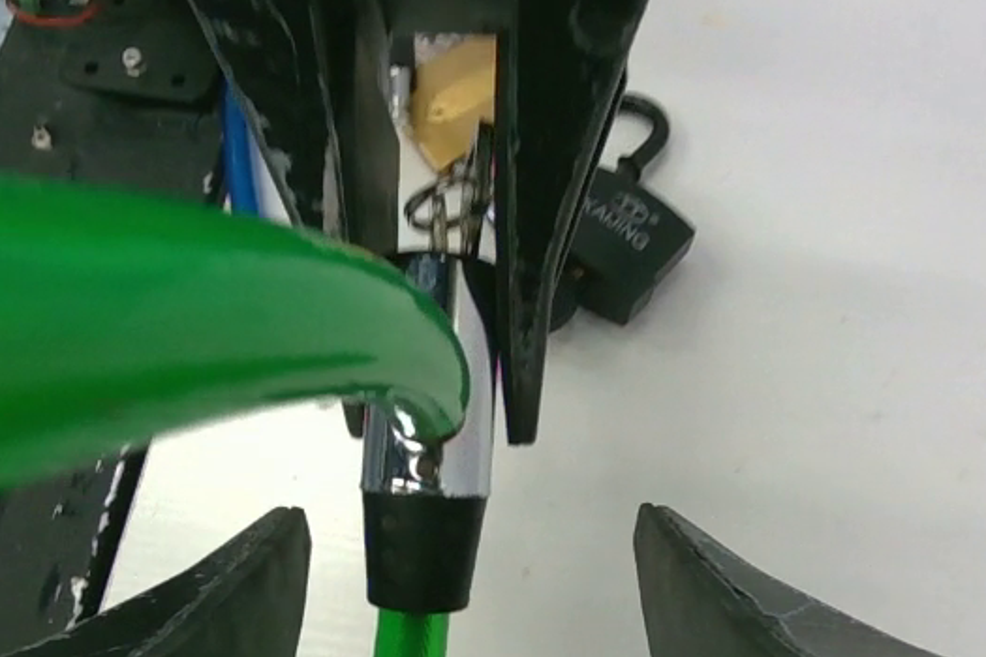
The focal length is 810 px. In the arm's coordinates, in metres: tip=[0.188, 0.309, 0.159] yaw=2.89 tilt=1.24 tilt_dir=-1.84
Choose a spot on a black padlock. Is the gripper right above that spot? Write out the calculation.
Black padlock: at (631, 235)
Where the gripper would land: (471, 521)
Offset right in the picture ≈ 0.067 m
Offset up in the picture ≈ 0.145 m
Picture right, in the arm's axes = (cos(yaw), sin(yaw)) = (cos(2.89), sin(2.89)) = (-0.969, 0.249)
Picture up, in the arm's axes = (-sin(yaw), cos(yaw)) = (-0.249, -0.969)
Move = offset right × picture right + offset up × picture up = 0.067 × (-0.969, 0.249) + 0.145 × (-0.249, -0.969) = (-0.101, -0.124) m
New position = tip + move = (0.188, 0.309) + (-0.101, -0.124) = (0.087, 0.185) m
Distance to move = √((-0.101)² + (-0.124)²) = 0.160 m
Lined up (within 0.02 m)? 0.160 ≥ 0.02, so no
